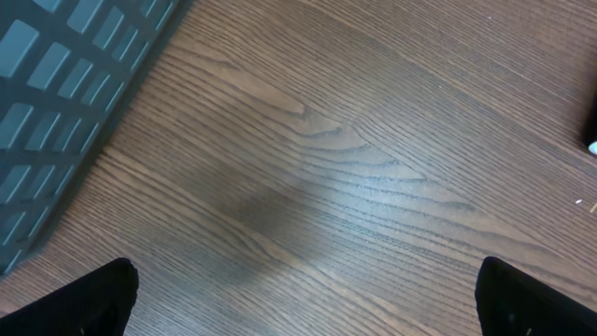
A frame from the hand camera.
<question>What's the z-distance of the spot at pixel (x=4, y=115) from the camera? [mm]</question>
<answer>149 millimeters</answer>
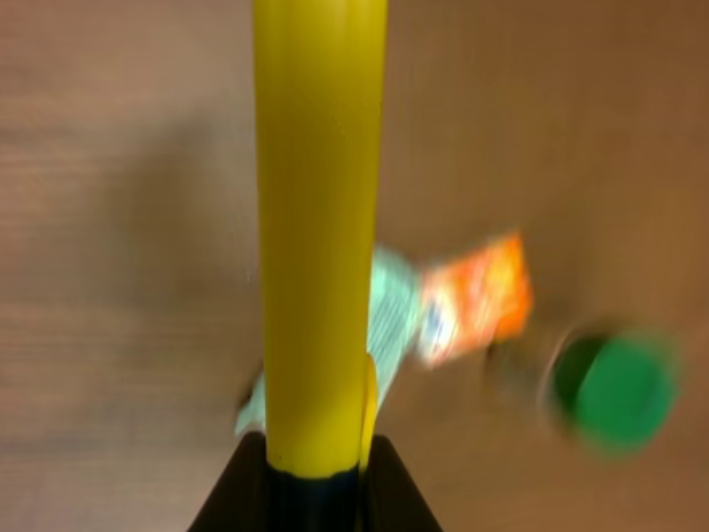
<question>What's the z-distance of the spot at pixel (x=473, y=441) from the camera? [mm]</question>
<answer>360 millimeters</answer>
